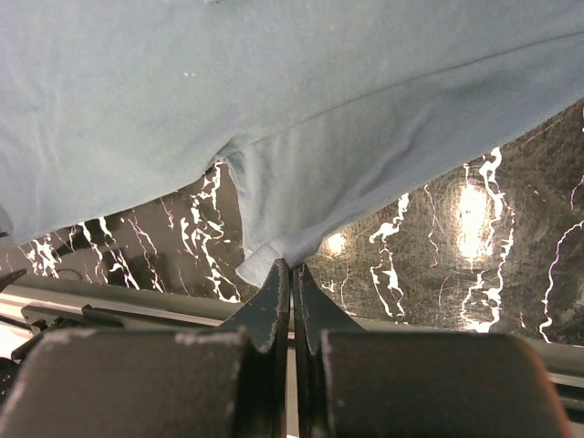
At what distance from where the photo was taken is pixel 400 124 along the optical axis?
213 mm

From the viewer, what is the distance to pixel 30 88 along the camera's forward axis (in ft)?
1.060

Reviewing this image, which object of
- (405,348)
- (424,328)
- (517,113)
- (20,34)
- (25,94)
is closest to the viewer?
(405,348)

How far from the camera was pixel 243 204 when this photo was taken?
28.2 cm

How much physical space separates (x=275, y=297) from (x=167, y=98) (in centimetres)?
22.3

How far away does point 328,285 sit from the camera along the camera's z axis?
28.2cm

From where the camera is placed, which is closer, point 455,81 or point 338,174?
point 455,81

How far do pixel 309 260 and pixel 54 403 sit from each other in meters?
0.253

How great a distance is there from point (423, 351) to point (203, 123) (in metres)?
0.262

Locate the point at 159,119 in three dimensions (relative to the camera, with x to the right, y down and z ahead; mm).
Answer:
(-108, -82, 282)

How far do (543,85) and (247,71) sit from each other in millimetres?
171

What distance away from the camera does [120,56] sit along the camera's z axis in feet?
0.888

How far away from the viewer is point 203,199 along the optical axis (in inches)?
11.71

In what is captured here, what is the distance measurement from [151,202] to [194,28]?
0.504 feet

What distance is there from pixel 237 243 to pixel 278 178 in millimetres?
75

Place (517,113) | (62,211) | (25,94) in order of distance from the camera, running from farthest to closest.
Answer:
(62,211), (25,94), (517,113)

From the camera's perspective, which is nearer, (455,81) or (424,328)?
(455,81)

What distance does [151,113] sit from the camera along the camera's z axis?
28.2cm

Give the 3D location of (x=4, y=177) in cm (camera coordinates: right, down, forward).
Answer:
(-32.8, -5.1, 39.7)

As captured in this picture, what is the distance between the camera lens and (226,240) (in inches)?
12.05

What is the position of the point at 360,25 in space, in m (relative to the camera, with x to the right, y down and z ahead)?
(0.037, -0.112, 0.200)

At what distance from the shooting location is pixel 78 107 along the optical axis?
31.0cm

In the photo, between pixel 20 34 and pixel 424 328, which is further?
pixel 20 34
